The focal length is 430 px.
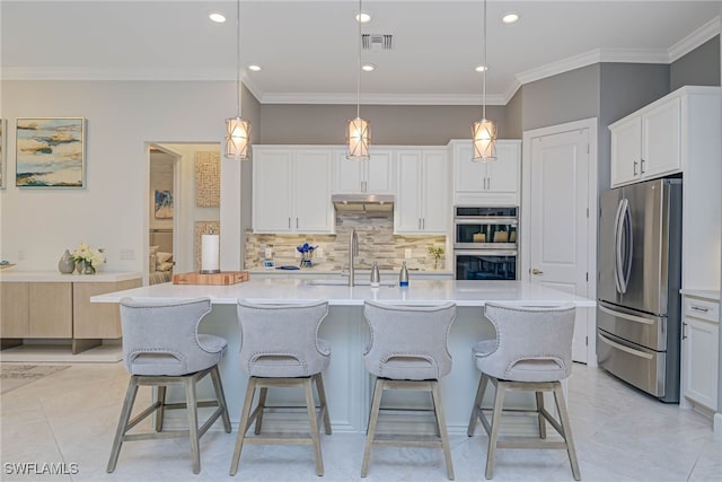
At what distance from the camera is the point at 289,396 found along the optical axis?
107 inches

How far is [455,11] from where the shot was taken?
11.3ft

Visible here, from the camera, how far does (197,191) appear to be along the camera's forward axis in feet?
20.3

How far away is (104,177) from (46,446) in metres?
3.05

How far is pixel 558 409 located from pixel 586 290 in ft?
7.89

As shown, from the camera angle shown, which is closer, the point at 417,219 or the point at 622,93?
the point at 622,93

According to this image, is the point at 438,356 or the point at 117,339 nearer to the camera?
the point at 438,356

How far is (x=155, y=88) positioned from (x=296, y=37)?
1891 mm

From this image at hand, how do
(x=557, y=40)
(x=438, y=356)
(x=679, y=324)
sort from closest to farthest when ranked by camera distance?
(x=438, y=356) < (x=679, y=324) < (x=557, y=40)

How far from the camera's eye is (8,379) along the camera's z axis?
3.79 metres

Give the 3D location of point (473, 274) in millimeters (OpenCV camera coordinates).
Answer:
(1231, 371, 4738)

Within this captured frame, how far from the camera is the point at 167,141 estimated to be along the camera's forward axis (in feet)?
15.7

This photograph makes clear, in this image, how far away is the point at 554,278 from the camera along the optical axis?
175 inches

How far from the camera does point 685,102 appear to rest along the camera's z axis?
10.2ft

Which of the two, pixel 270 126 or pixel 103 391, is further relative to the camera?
pixel 270 126

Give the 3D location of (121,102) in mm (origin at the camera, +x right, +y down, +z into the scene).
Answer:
(-2642, -1529, 4762)

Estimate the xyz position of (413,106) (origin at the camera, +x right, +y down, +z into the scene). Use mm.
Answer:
(672, -1721, 5539)

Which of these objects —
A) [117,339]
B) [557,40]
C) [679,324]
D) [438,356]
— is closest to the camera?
[438,356]

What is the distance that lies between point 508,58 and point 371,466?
3.88 metres

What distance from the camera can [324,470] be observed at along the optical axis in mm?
2289

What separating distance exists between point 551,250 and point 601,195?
2.42 ft

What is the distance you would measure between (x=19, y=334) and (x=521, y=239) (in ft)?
17.2

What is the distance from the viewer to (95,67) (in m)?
4.63
